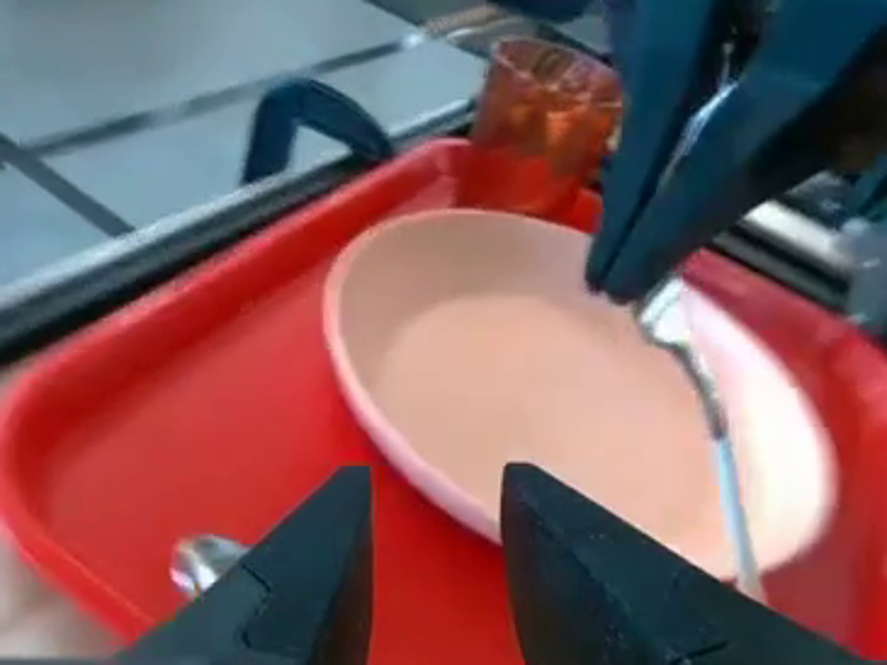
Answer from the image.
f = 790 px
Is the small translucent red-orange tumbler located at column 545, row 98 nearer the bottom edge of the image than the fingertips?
No.
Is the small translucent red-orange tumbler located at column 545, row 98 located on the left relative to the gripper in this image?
No.
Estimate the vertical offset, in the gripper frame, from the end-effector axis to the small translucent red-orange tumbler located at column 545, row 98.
The gripper should go 4.6 centimeters up.
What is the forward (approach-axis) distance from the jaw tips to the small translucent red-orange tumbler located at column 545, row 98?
38.1 centimeters along the approach axis.
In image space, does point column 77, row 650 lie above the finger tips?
No.
